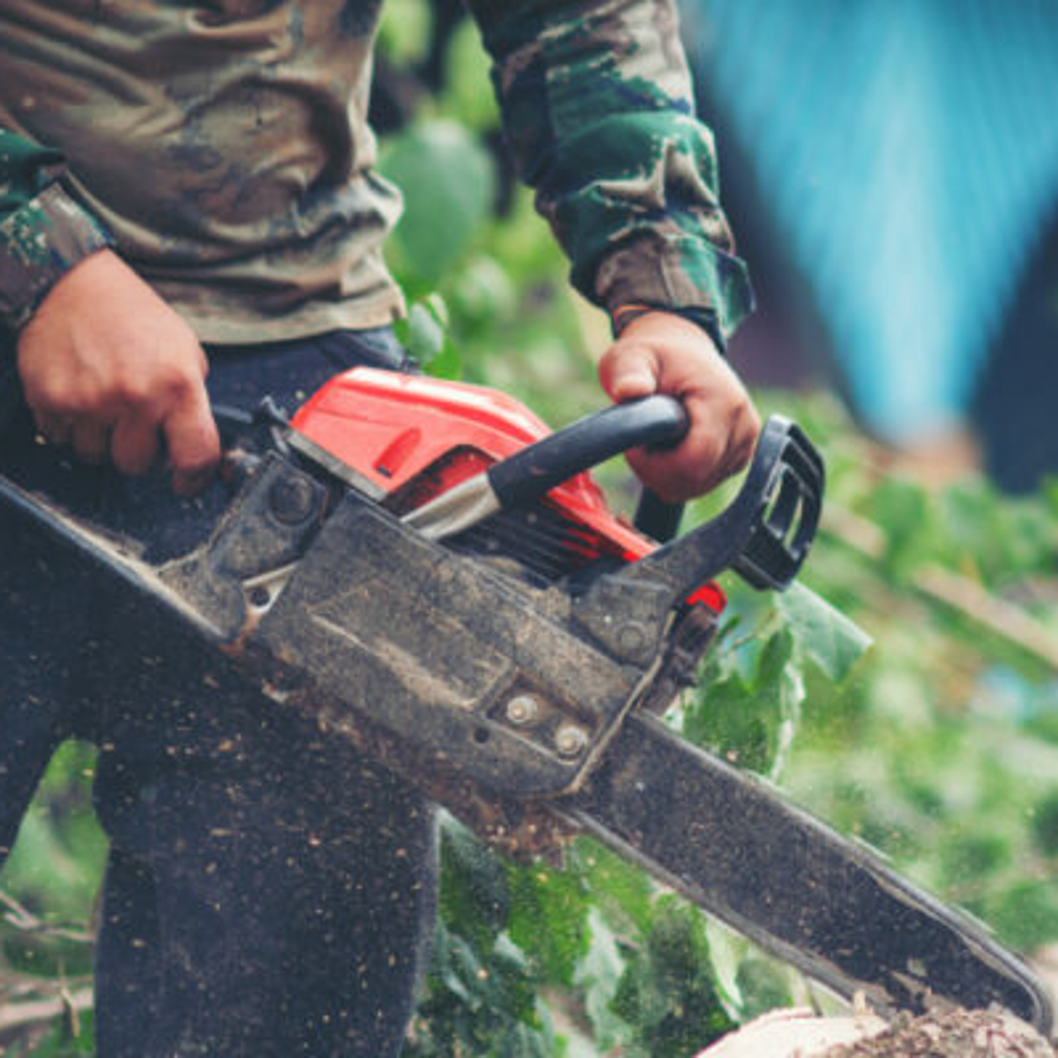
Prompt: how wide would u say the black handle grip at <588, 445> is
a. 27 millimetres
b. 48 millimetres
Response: a

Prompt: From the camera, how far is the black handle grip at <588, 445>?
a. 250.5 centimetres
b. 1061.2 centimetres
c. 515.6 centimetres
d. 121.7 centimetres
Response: d

